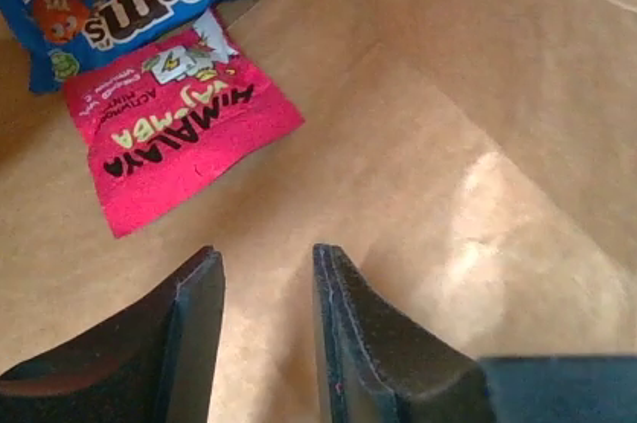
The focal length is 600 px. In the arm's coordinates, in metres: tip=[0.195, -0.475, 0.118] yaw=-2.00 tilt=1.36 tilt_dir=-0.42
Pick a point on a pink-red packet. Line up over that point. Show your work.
Pink-red packet: pixel (165, 116)
Where the gripper would land: (279, 310)
Offset right in the image ~ -0.051 m
Offset up in the image ~ 0.093 m
Image right, in the arm's axes = (cos(yaw), sin(yaw)) = (cos(-2.00), sin(-2.00)) = (-0.416, -0.909)
Image up, in the arm's axes = (-sin(yaw), cos(yaw)) = (0.909, -0.416)
Move = offset right * image right + offset up * image up = -0.051 * (-0.416, -0.909) + 0.093 * (0.909, -0.416) = (0.106, 0.008) m
Goal = tip + move = (0.195, -0.475) + (0.106, 0.008) = (0.301, -0.467) m
Distance to move = sqrt(0.106**2 + 0.008**2) = 0.106 m
Lined up before moving (within 0.02 m)? 0.106 >= 0.02, so no
